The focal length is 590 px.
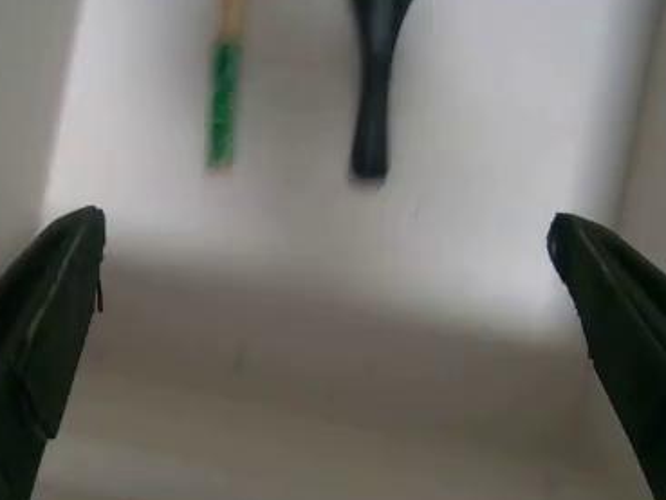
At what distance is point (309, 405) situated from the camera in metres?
0.339

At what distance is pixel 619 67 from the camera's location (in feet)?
1.132

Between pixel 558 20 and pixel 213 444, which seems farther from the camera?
pixel 558 20

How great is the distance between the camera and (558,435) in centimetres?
34.6

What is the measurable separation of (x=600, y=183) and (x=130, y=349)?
0.934 feet

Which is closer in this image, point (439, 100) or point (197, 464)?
point (197, 464)

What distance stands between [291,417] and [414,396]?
7.2cm

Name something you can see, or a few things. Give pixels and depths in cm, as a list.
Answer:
- chopsticks [228, 44]: 33.4 cm

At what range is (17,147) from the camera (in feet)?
0.935

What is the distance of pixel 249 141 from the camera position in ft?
1.109

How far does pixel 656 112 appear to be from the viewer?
0.311m

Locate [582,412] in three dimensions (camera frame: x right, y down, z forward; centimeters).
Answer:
(13.7, 9.0, 33.7)

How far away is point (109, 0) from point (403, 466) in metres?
0.298

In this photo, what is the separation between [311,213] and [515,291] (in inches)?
4.92

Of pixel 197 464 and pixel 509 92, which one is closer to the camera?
pixel 197 464

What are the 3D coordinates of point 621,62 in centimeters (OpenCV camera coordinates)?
(16.3, -10.7, 34.4)

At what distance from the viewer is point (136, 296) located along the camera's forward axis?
336 mm

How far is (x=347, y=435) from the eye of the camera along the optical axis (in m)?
0.319
